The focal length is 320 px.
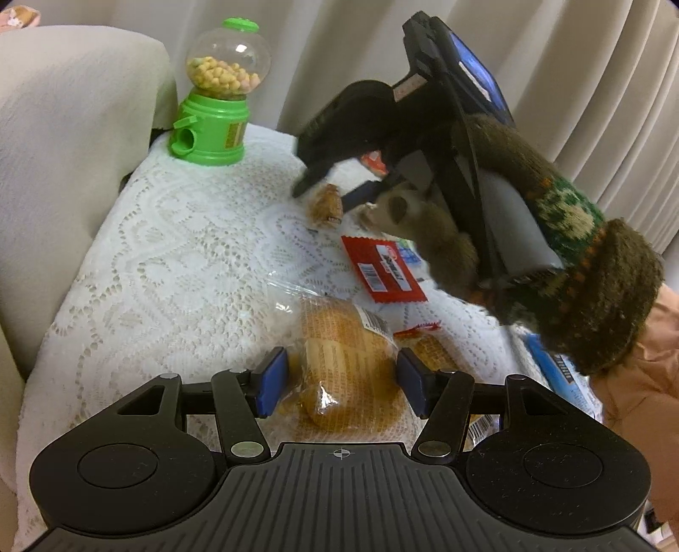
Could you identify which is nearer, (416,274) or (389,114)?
(389,114)

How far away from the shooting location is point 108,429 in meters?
0.055

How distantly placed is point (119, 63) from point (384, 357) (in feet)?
0.761

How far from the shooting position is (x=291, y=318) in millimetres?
194

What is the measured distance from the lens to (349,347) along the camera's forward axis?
140mm

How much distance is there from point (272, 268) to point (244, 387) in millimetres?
134

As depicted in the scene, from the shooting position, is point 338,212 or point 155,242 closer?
point 155,242

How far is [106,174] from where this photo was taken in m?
0.167

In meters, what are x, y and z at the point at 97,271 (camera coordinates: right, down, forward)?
(-0.142, -0.004, 0.142)

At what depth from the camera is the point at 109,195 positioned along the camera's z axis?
18.2 cm

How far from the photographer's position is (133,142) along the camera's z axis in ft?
0.649

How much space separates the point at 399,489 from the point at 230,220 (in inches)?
8.84

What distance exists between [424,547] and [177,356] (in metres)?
0.141

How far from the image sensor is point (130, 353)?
0.412 feet

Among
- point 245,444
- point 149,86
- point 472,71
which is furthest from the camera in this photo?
point 149,86

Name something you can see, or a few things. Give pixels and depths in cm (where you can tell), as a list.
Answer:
- green candy dispenser (214,93): 23.7 cm
- bagged bread roll (339,361): 13.4 cm
- knitted glove (573,263)
- lace-covered bench (169,254)
- small wrapped pastry (326,206): 28.5 cm
- red snack packet (382,269): 27.5 cm

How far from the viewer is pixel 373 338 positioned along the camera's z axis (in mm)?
147

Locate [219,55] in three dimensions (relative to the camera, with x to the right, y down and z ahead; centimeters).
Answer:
(-11.1, -19.6, 21.4)
